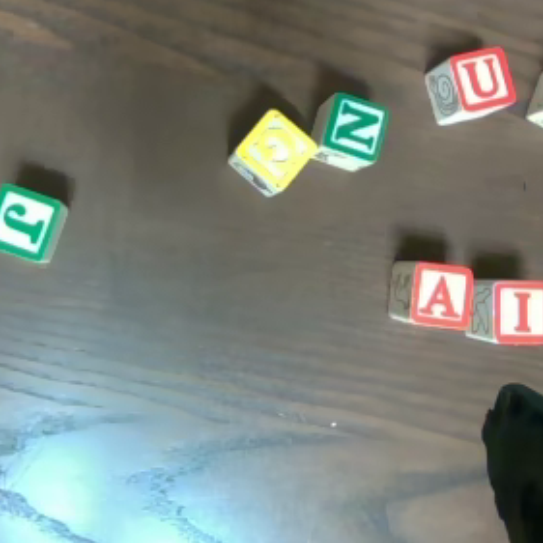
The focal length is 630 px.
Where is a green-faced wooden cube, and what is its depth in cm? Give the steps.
Location: (29, 215)
Edges: (14, 254), (35, 194)
Size in the image = √((35 − 14)² + (254 − 194)²) = 64 px
Physical size ≈ 2.9 cm
Distance from the camera = focal length × physical size ÷ size in the image = 630 × 2.9 ÷ 64 = 28.5 cm
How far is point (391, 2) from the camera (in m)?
0.35
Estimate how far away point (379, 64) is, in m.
0.35
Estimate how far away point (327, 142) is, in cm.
30.8
